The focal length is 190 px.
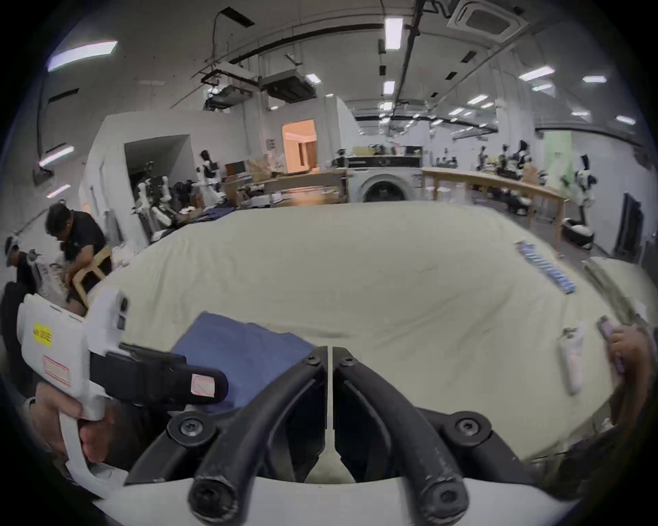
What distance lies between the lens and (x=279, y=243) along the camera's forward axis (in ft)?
2.02

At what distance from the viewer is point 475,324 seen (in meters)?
0.25

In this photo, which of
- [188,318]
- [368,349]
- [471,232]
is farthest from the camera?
[471,232]

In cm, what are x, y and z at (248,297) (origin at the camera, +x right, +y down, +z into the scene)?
(-16.8, 7.2, 38.0)

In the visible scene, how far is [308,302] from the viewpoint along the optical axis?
35.3 centimetres

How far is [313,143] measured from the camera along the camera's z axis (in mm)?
5854

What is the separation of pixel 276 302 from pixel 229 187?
15.990 ft

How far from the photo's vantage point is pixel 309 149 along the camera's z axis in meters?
6.00

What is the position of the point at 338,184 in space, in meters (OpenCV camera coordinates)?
(0.086, -0.685, 1.612)

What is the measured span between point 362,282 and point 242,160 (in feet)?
21.60

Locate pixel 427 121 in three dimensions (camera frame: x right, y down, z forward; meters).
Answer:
(3.976, -5.689, 5.811)

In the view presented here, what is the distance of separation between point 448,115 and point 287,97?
20.457 ft

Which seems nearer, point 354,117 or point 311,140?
point 311,140

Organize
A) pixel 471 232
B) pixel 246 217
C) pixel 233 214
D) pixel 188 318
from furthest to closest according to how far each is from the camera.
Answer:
pixel 233 214
pixel 246 217
pixel 471 232
pixel 188 318

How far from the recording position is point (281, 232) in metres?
0.72

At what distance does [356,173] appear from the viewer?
1372mm

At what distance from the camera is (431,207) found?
0.88m

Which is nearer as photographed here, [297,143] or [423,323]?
[423,323]

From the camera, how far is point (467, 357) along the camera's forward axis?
20.4 cm

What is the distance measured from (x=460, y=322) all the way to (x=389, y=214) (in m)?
0.62

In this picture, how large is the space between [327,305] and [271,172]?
177.2cm

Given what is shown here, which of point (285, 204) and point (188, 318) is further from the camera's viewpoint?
point (285, 204)

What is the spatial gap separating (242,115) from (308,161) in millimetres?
2851
